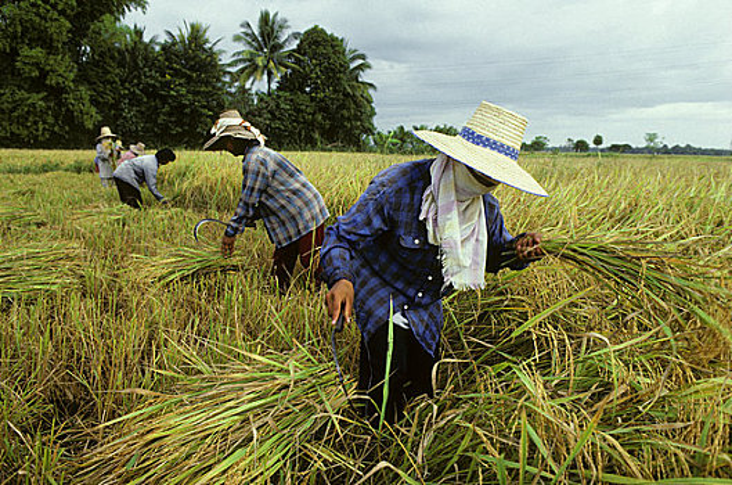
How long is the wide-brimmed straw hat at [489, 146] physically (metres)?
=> About 0.43 m
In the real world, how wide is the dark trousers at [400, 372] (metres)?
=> About 0.31 m
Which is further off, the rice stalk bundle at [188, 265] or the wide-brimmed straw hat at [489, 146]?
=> The rice stalk bundle
